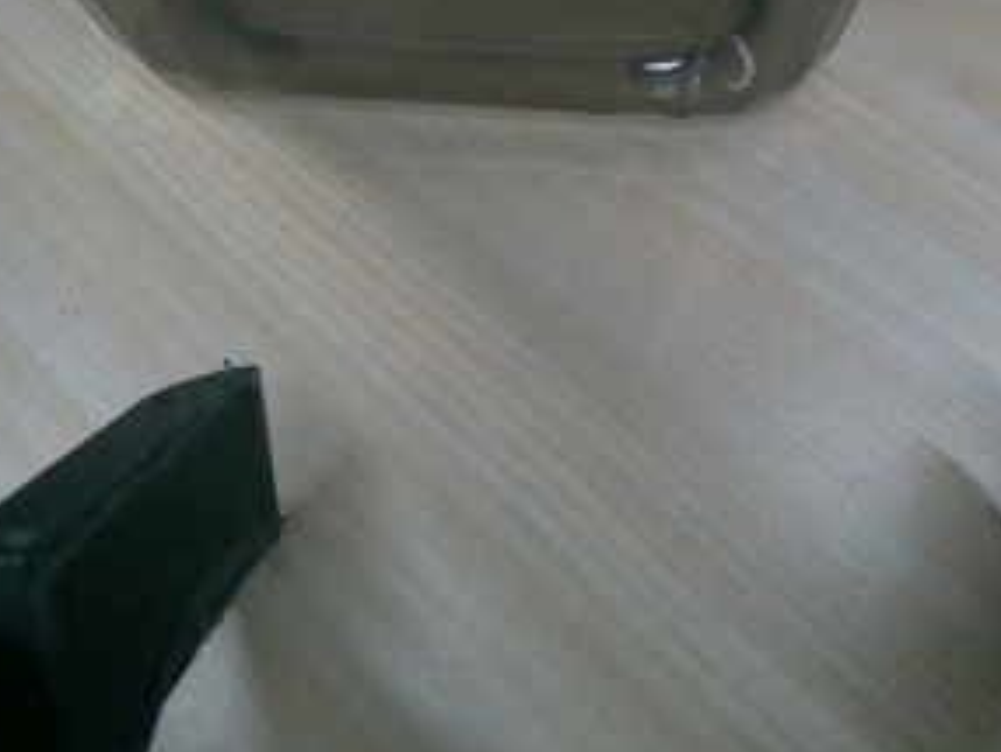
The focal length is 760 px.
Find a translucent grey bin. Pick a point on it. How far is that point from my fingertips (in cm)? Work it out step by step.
Where the fingertips would meet: pixel (633, 386), depth: about 11.2 cm
Translucent grey bin: pixel (603, 19), depth: about 13.8 cm
Forward = object depth - fingertip depth = 13.8 - 11.2 = 2.6 cm
Right of the fingertips: about -0.3 cm
Down from the fingertips: about -6.5 cm
Straight-line distance = sqrt(forward^2 + right^2 + down^2) = sqrt(2.6^2 + (-0.3)^2 + (-6.5)^2) = 7.0 cm
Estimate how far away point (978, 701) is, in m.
0.089
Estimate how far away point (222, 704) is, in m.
0.089
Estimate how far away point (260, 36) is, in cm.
13.6
